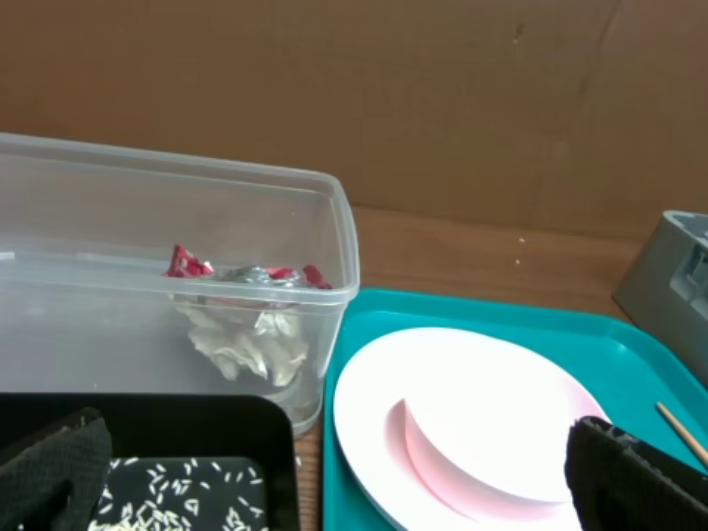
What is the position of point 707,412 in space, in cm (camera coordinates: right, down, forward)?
(27.1, 11.3, 37.0)

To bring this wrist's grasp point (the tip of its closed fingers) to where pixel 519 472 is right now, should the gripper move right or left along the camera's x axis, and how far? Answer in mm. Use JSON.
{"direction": "right", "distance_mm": 92}

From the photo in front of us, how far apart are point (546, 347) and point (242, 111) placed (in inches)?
16.42

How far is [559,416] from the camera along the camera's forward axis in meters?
0.288

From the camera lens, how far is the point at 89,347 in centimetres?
26.7

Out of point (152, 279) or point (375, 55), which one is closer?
point (152, 279)

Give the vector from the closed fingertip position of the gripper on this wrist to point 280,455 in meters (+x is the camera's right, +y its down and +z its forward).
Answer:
(-0.035, 0.067, 0.158)

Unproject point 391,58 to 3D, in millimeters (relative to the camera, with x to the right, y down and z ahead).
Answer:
(42, -233, 539)

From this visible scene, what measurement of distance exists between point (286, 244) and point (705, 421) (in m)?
0.359

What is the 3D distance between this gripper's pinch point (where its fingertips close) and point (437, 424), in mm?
188

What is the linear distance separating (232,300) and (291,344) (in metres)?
0.047

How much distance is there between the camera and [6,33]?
1.678ft

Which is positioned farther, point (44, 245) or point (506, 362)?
point (44, 245)

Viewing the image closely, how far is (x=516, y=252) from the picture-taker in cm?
58.9

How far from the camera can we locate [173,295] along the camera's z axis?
0.235 meters

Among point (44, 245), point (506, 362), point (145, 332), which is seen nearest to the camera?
point (145, 332)

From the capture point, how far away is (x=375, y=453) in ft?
0.887

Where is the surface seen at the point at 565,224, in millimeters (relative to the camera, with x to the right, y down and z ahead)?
(289, -55, 661)

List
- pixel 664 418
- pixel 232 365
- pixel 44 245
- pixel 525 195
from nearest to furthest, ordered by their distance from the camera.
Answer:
pixel 232 365, pixel 664 418, pixel 44 245, pixel 525 195

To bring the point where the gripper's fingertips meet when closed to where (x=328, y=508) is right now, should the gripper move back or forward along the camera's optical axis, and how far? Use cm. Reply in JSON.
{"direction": "forward", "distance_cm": 15.2}

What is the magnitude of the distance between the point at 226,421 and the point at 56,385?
11.3 centimetres

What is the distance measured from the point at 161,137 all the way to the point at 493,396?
0.486 m

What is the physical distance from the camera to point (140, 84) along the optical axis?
543 mm

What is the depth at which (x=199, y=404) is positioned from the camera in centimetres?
25.1

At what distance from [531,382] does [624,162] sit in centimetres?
44.4

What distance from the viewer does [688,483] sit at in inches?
2.66
